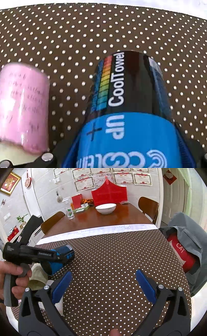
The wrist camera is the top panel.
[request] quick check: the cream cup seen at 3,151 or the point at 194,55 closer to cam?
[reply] The cream cup seen at 3,151
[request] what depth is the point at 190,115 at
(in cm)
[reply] ~18.3 cm
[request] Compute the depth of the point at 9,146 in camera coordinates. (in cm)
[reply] ~9.9 cm
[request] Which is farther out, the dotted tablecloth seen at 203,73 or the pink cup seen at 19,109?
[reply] The dotted tablecloth
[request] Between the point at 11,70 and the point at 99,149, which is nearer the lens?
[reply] The point at 99,149
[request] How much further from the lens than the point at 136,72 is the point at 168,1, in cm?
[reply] ~14.2 cm
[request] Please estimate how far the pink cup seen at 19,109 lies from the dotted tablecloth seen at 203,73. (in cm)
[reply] ~24.1 cm
